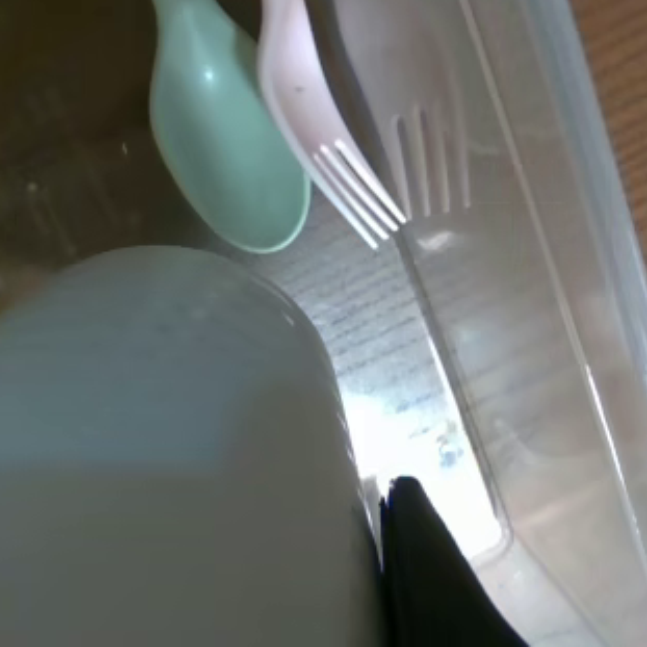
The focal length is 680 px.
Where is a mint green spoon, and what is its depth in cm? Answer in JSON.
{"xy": [238, 175], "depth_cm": 15.4}
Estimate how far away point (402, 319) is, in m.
0.18
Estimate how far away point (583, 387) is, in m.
0.20
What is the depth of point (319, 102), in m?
0.16
